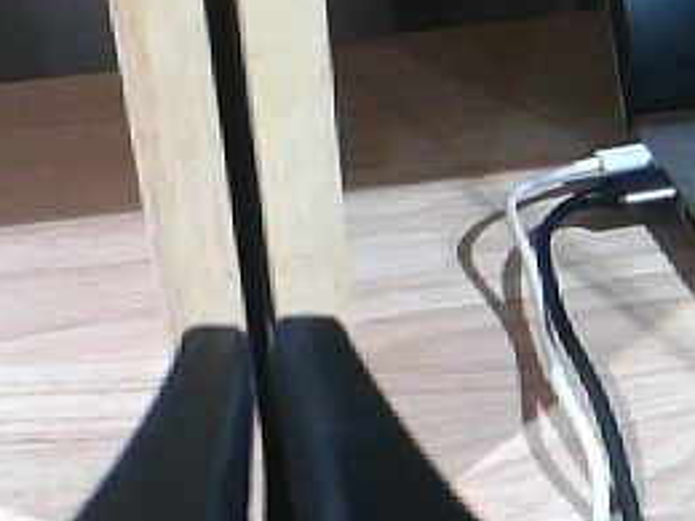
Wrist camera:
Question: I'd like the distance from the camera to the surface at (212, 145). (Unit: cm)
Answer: 26.7 centimetres.

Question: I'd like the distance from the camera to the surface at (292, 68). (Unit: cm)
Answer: 26.1 centimetres.

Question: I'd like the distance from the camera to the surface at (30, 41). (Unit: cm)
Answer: 65.1 centimetres.

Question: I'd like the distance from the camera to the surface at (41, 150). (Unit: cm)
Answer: 52.1 centimetres.

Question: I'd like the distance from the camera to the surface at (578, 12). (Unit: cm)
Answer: 59.3 centimetres.

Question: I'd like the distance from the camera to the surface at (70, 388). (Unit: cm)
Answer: 38.8 centimetres.

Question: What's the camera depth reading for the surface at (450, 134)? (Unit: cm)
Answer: 50.2 centimetres.

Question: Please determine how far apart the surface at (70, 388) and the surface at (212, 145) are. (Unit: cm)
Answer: 14.5 centimetres.

